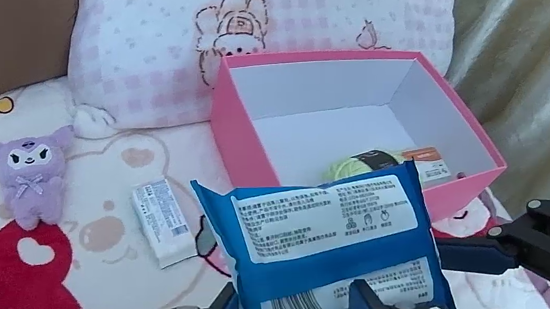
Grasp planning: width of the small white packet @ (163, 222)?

4.2cm

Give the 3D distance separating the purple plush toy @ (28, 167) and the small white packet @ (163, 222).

15.4cm

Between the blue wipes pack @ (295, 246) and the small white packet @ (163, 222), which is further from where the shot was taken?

The small white packet

